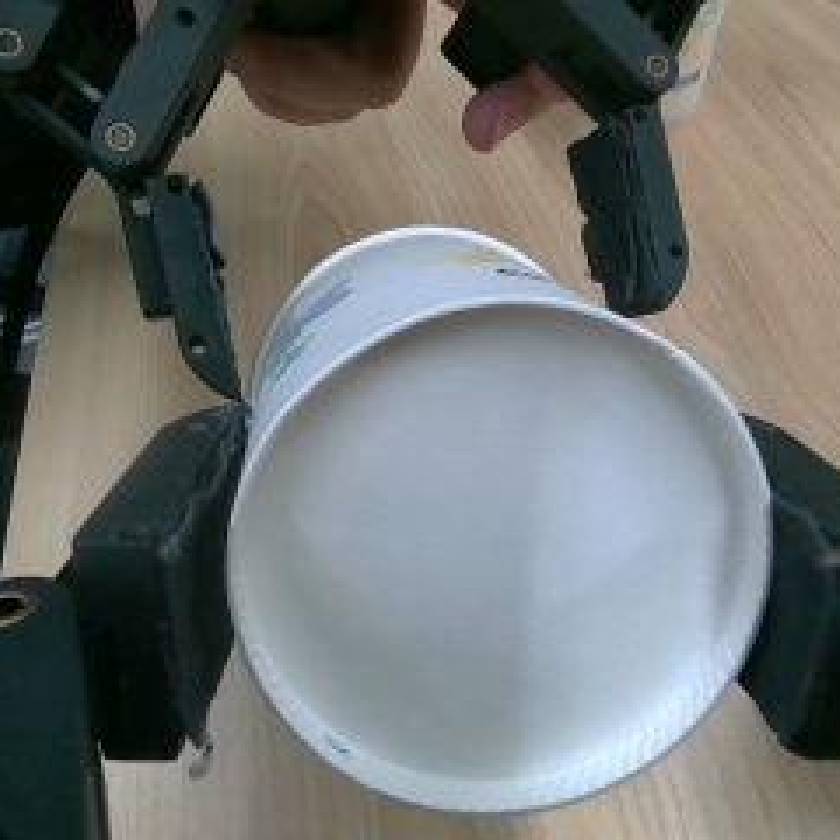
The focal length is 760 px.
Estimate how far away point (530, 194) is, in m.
0.33
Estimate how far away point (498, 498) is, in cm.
7.6
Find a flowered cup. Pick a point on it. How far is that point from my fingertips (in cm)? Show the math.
Where the fingertips would meet: pixel (461, 464), depth ≈ 11.2 cm
Flowered cup: pixel (502, 540), depth ≈ 7.7 cm
Forward = object depth - fingertip depth = 7.7 - 11.2 = -3.5 cm
Right of the fingertips ≈ 0.1 cm
Down from the fingertips ≈ 0.6 cm
Distance = sqrt(forward^2 + right^2 + down^2) = sqrt((-3.5)^2 + 0.1^2 + 0.6^2) = 3.6 cm
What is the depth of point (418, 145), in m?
0.36
